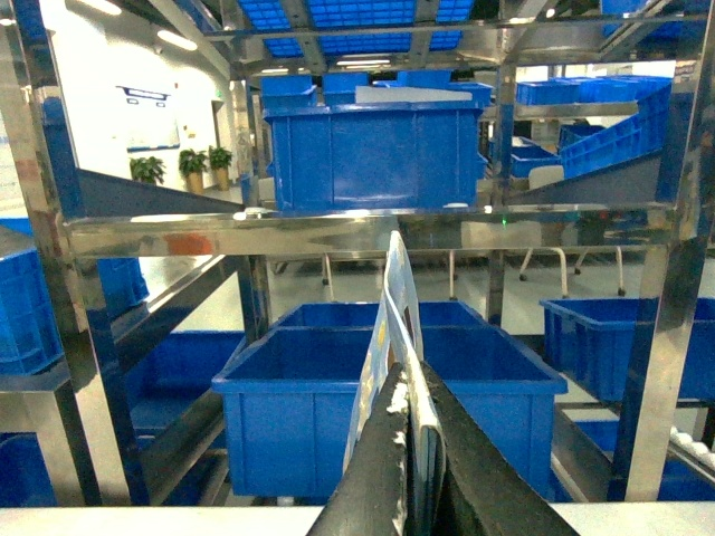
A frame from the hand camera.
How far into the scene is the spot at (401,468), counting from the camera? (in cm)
6.7

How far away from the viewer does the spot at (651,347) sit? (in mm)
478

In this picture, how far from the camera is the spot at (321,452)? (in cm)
61.4

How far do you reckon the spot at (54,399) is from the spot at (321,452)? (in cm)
33.6

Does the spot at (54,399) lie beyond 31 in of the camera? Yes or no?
No.

